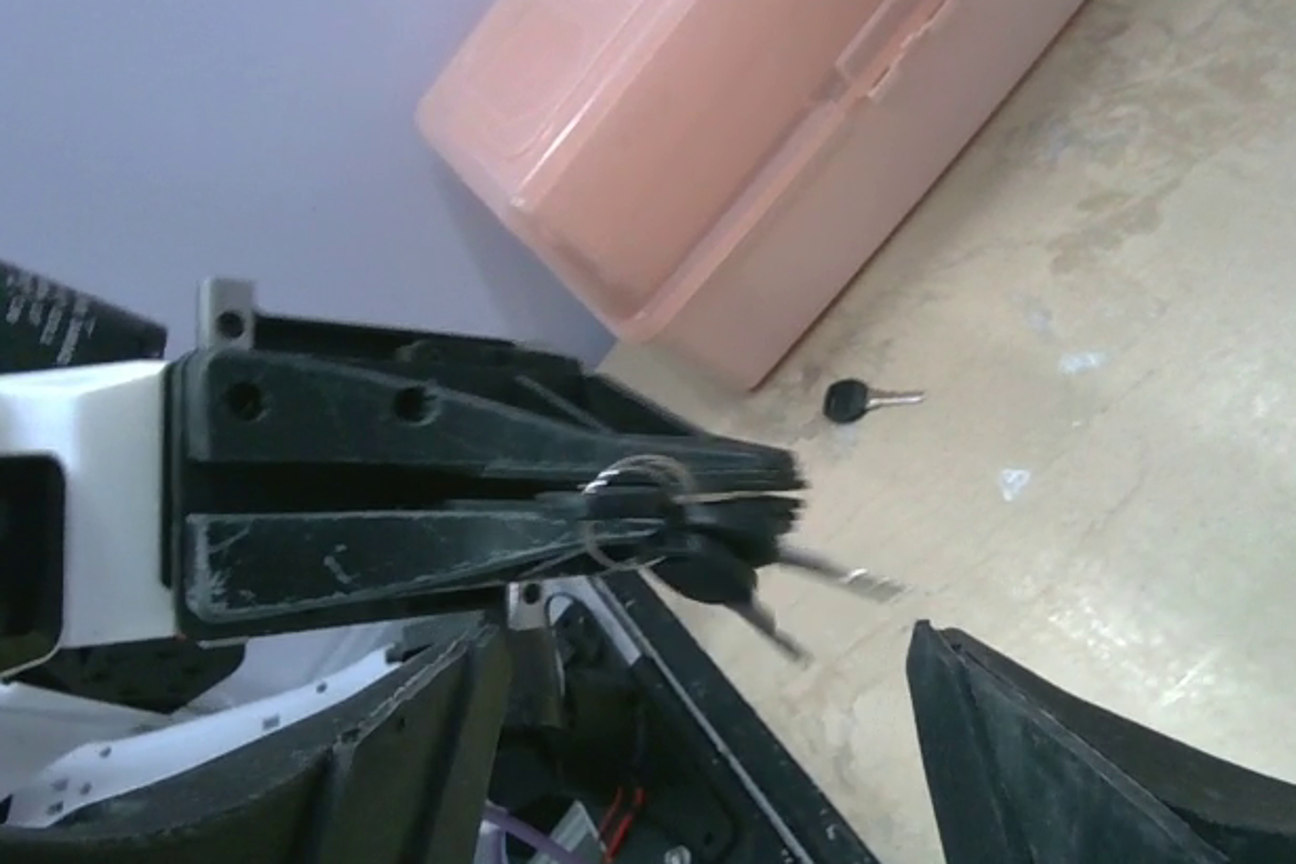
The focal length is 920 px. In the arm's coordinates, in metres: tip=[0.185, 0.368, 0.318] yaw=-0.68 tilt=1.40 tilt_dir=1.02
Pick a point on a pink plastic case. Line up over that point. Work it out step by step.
Pink plastic case: at (707, 102)
Where the gripper would land: (1184, 841)
Error right in the image ~ -0.097 m
Error up in the image ~ 0.329 m
Image right, in the arm's axes = (cos(yaw), sin(yaw)) = (cos(-0.68), sin(-0.68)) = (0.778, -0.629)
Image up, in the arm's axes = (-sin(yaw), cos(yaw)) = (0.629, 0.778)
Move = error right * image right + error up * image up = -0.097 * (0.778, -0.629) + 0.329 * (0.629, 0.778) = (0.131, 0.317) m
Goal = tip + move = (0.185, 0.368) + (0.131, 0.317) = (0.316, 0.685) m
Length of the move = sqrt(0.131**2 + 0.317**2) = 0.343 m
Lined up before the move (within 0.02 m)? 0.343 >= 0.02, so no
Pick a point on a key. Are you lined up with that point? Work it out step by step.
Key: at (850, 401)
Where the gripper would land: (1184, 841)
Error right in the image ~ -0.121 m
Error up in the image ~ 0.251 m
Image right, in the arm's axes = (cos(yaw), sin(yaw)) = (cos(-0.68), sin(-0.68)) = (0.778, -0.629)
Image up, in the arm's axes = (-sin(yaw), cos(yaw)) = (0.629, 0.778)
Move = error right * image right + error up * image up = -0.121 * (0.778, -0.629) + 0.251 * (0.629, 0.778) = (0.064, 0.271) m
Goal = tip + move = (0.185, 0.368) + (0.064, 0.271) = (0.249, 0.639) m
Length of the move = sqrt(0.064**2 + 0.271**2) = 0.278 m
Lined up (within 0.02 m)? 0.278 >= 0.02, so no
